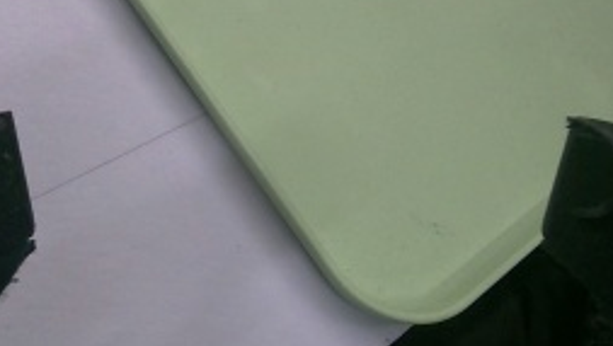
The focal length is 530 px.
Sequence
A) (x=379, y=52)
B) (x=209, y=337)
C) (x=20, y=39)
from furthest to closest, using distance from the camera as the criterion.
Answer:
(x=379, y=52) > (x=20, y=39) > (x=209, y=337)

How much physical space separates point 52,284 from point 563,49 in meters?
0.253

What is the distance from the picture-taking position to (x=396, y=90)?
0.229m

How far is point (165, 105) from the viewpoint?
0.196 m

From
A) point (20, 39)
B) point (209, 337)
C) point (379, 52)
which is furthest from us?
point (379, 52)

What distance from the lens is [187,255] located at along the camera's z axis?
17.4 cm

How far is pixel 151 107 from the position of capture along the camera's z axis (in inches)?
7.64

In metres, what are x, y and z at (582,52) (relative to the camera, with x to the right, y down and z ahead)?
(0.135, -0.060, 0.275)

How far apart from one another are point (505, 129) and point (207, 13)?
137 millimetres

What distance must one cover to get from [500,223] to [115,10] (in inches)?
6.94

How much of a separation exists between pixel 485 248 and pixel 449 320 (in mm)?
32

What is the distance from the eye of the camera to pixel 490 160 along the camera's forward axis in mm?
228

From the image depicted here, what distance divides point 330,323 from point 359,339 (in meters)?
0.012

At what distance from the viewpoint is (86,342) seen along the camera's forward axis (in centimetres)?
15.2

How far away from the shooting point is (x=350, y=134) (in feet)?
0.695

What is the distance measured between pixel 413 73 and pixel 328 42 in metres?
0.040

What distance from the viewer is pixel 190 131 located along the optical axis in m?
0.195

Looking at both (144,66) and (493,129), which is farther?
(493,129)

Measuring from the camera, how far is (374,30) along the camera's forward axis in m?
0.240

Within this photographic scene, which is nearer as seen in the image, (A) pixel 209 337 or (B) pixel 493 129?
(A) pixel 209 337

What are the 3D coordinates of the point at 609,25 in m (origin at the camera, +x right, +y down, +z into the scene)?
(0.156, -0.077, 0.290)

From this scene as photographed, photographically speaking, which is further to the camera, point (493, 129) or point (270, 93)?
point (493, 129)

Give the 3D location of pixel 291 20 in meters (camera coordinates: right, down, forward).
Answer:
(-0.007, -0.066, 0.228)
